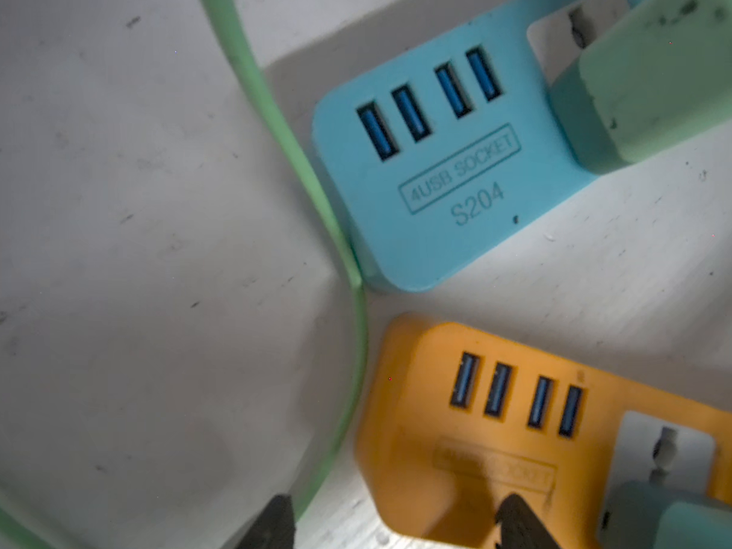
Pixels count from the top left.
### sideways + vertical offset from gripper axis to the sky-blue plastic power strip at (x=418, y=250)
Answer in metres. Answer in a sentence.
The sideways and vertical offset from the gripper's axis to the sky-blue plastic power strip at (x=418, y=250) is 0.006 m to the right and 0.051 m up.

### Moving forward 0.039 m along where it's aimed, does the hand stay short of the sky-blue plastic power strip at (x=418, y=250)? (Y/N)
N

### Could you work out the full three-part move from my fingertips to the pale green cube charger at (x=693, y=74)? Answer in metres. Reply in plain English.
Roughly 0.054 m to the right, 0.087 m up and 0.019 m forward.

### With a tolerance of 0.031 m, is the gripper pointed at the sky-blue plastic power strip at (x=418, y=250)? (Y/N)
N

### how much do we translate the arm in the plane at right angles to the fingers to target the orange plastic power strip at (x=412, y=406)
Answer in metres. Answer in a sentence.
Adjust 0.004 m to the right and 0.021 m up.

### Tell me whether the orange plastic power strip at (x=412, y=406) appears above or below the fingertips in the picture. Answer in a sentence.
The orange plastic power strip at (x=412, y=406) appears above the fingertips in the picture.

